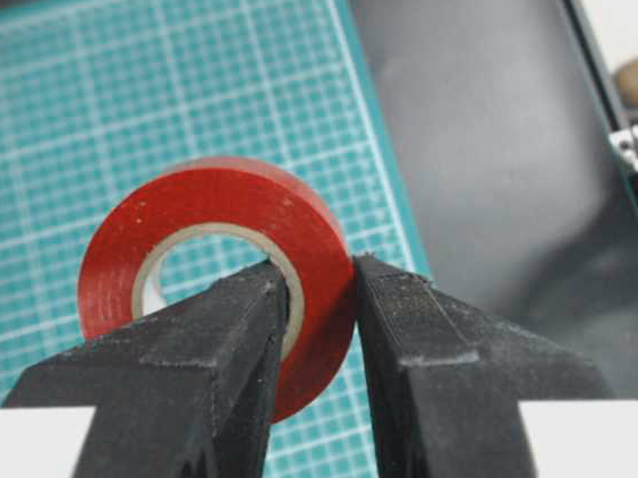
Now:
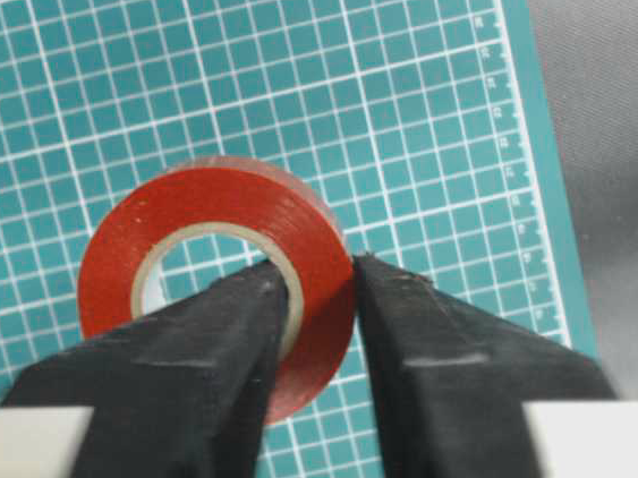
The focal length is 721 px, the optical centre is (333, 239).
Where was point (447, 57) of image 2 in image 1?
[365, 234]
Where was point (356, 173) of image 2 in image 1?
hidden
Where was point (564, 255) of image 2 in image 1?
hidden
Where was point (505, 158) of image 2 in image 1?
hidden
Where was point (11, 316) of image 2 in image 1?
hidden
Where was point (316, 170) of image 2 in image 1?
hidden
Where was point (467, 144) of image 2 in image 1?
hidden
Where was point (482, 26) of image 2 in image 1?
[385, 216]
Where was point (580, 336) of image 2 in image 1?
hidden
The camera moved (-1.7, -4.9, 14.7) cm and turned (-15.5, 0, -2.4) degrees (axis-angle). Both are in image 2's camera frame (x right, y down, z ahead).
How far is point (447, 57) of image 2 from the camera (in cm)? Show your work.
Same point in image 1: (365, 234)
Lens distortion: small
Without the rotation = (365, 234) rotated by (15.5, 0, 2.4) degrees = (371, 35)
Parallax in x = 371 − 447 = -76 px
Pixels from centre = 371 − 333 = 38 px
Depth = (focal length × move right − pixels from centre × move ahead) / parallax = (721 × (-1.7) − 38 × 14.7) / (-76) = (-1225.7 − 558.6) / (-76) = -1784.3 / (-76) = 23.5 cm
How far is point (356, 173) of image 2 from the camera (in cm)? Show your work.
Same point in image 1: hidden, so can't triangulate
Depth ≈ 24.3 cm
